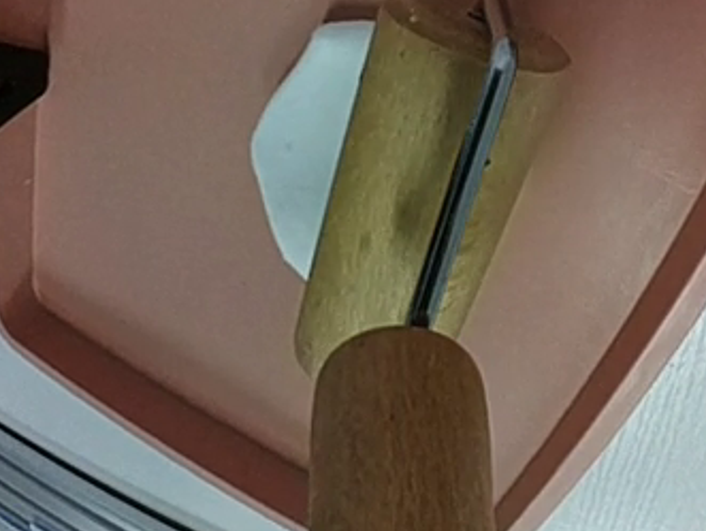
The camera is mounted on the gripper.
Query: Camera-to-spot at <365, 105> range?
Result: Roughly 14.2 centimeters.
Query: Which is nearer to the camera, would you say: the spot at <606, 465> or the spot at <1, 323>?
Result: The spot at <606, 465>.
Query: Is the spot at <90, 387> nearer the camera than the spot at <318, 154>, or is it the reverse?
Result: The spot at <318, 154>.
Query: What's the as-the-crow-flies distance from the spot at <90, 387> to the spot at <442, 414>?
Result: Roughly 23.0 centimeters.
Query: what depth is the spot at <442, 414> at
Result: Roughly 9.8 centimeters.
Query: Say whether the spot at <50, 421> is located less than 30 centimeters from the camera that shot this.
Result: Nope.
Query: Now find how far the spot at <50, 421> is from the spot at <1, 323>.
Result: Roughly 10.0 centimeters.
